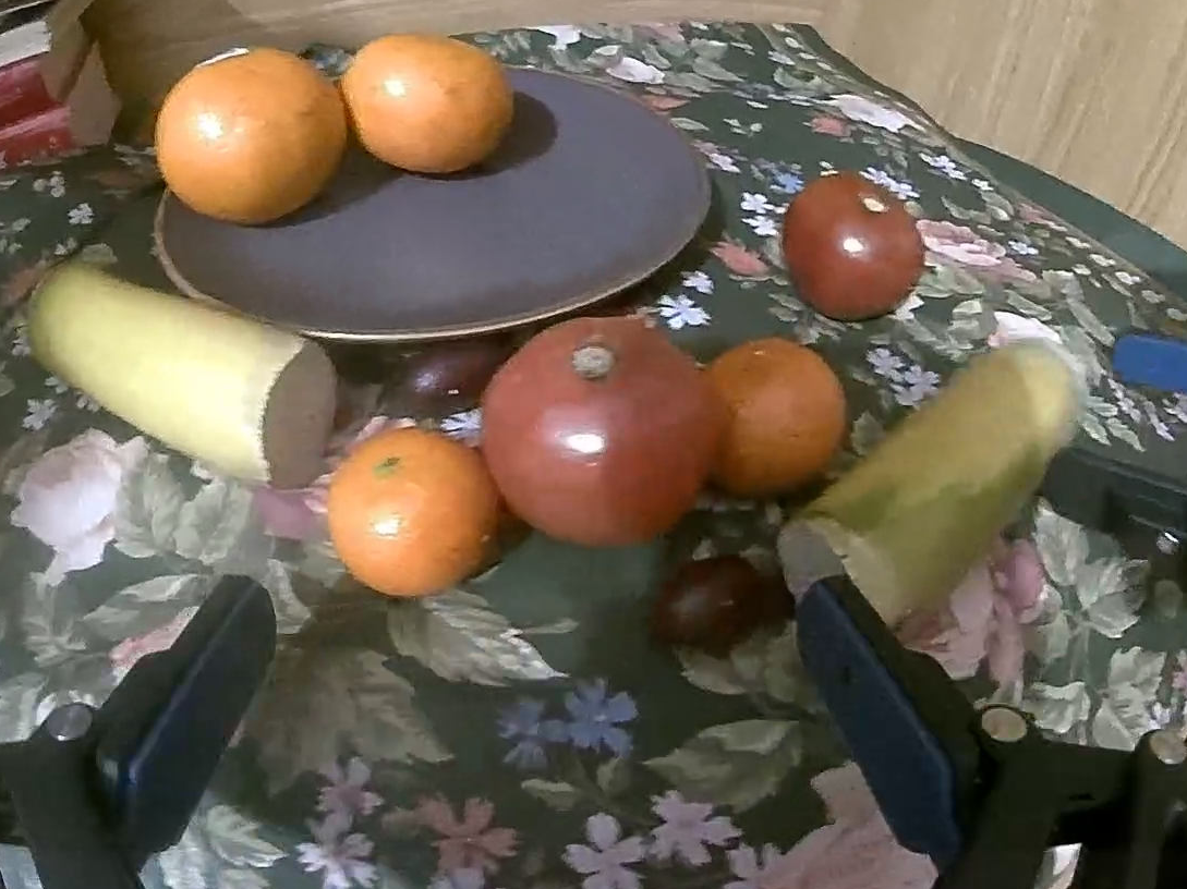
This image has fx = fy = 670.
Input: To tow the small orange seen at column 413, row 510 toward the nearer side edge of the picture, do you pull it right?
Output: no
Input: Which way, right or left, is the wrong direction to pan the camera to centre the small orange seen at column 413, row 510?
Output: right
